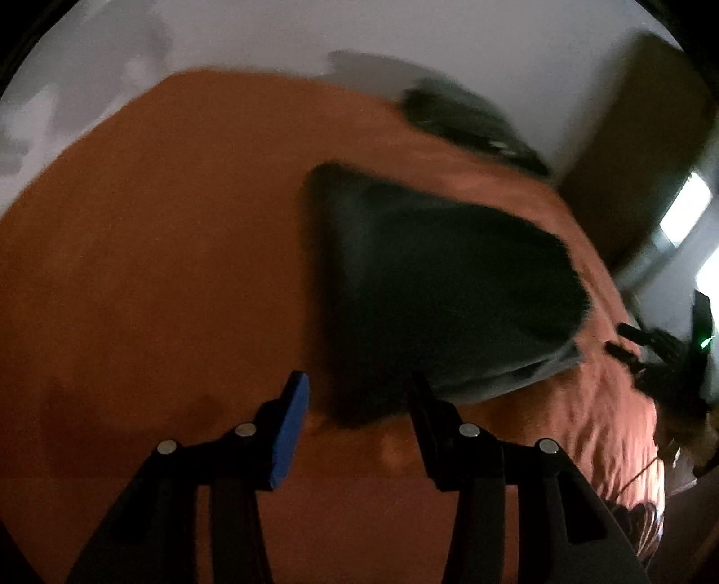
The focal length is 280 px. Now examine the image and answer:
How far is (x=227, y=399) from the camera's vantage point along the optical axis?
0.578 feet

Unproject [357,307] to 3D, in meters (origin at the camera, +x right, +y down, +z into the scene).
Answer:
(0.001, 0.003, 0.218)

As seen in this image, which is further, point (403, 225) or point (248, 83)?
point (248, 83)

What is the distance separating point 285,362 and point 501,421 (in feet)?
0.69

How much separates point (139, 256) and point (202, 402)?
16.5cm

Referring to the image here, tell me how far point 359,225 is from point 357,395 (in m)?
0.16

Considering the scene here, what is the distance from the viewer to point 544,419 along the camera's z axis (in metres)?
0.24

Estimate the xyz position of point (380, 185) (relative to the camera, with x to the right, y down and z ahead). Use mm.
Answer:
(28, -141, 309)

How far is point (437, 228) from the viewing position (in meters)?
0.29

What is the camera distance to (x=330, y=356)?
21.8 cm

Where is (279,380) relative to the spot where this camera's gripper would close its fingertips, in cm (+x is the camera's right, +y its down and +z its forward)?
(-5.8, 2.2, 6.6)

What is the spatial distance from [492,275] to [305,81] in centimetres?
89.5

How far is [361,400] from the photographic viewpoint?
0.19m

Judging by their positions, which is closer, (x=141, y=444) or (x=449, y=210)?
(x=141, y=444)

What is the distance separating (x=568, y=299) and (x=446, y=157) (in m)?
0.47

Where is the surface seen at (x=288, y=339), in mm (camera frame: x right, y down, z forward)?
(-55, 29, 217)

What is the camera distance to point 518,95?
774mm

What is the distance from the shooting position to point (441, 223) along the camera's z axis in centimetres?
30.1

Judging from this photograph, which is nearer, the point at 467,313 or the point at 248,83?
the point at 467,313

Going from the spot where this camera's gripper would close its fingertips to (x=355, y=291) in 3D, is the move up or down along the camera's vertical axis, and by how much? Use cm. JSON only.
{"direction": "up", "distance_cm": 4.4}

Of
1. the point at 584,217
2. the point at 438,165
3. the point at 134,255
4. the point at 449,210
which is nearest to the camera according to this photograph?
the point at 134,255

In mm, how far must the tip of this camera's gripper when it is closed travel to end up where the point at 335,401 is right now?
82

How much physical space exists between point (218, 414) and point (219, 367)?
0.118 feet

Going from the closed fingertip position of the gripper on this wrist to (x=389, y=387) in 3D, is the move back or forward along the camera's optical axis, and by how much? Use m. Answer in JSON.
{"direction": "forward", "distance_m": 0.060}

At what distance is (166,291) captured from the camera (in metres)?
0.20

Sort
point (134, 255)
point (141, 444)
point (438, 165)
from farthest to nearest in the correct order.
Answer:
point (438, 165) → point (134, 255) → point (141, 444)

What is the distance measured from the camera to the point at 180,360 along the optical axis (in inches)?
7.04
